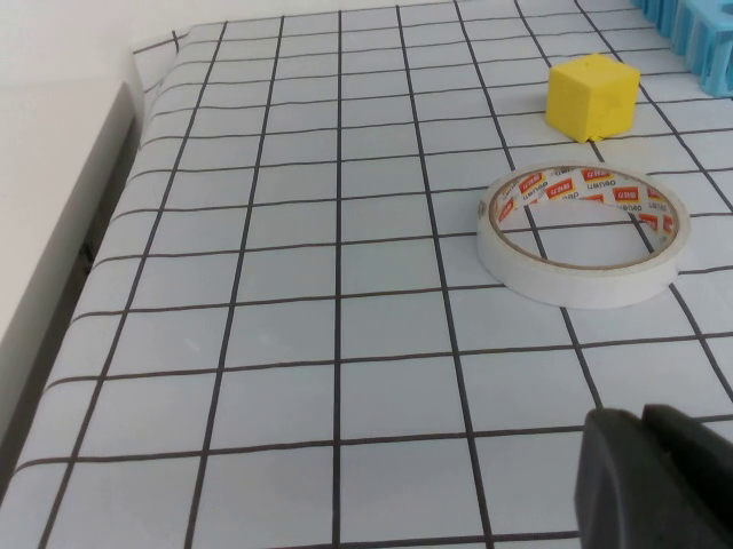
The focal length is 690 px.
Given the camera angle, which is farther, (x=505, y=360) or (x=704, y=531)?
(x=505, y=360)

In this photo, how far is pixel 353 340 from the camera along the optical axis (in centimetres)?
31.2

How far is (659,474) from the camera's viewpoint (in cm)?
8.9

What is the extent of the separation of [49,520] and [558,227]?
26.8cm

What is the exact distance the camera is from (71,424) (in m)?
0.286

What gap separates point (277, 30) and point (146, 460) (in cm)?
46.2

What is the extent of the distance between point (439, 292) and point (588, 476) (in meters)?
0.224

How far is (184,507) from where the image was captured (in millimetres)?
253

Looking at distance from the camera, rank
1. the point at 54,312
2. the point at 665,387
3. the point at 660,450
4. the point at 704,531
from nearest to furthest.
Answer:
1. the point at 704,531
2. the point at 660,450
3. the point at 665,387
4. the point at 54,312

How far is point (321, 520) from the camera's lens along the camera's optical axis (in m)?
0.244

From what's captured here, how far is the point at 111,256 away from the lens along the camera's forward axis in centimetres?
37.3

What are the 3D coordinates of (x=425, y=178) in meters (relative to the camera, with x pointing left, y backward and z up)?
(-0.033, -0.413, 0.062)

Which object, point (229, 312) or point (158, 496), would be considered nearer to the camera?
point (158, 496)

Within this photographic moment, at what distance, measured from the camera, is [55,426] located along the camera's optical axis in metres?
0.286

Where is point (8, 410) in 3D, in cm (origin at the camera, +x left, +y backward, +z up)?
(20.1, -39.1, -7.1)

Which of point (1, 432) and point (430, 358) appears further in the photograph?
point (1, 432)

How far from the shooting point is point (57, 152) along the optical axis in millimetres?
570

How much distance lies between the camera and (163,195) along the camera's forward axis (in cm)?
42.0

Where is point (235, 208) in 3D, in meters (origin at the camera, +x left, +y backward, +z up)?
(0.077, -0.402, 0.043)

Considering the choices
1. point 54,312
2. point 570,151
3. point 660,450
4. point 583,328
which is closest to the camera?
point 660,450

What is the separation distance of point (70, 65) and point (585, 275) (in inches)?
22.42

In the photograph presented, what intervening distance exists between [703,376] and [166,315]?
0.238 metres

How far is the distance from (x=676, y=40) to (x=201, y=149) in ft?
1.184
